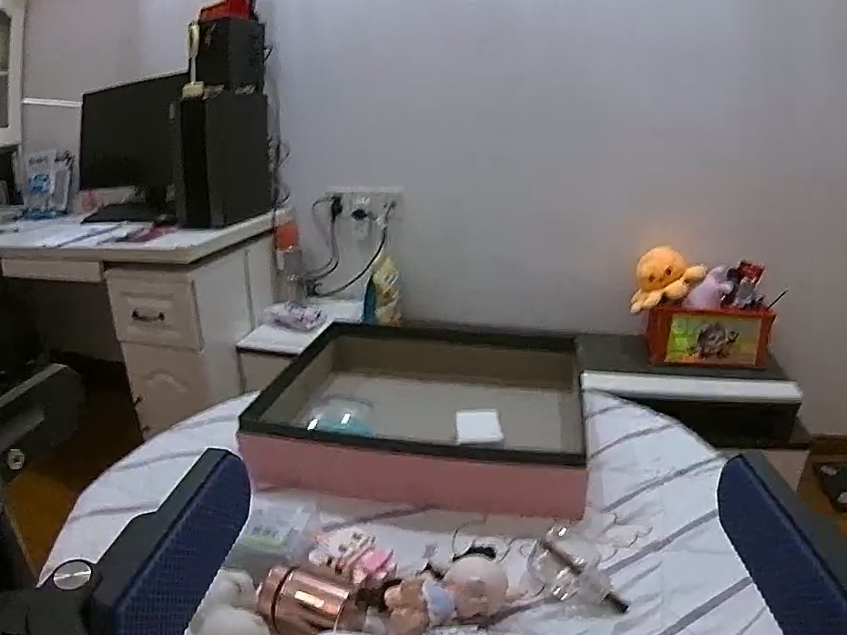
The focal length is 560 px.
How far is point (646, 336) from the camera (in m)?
1.560
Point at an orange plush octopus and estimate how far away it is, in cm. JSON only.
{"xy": [665, 275], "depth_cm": 135.6}
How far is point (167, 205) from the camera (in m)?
1.582
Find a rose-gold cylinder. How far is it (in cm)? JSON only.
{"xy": [301, 604], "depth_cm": 26.1}
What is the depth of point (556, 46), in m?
1.393
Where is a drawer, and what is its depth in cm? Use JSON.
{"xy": [154, 308], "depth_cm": 119.4}
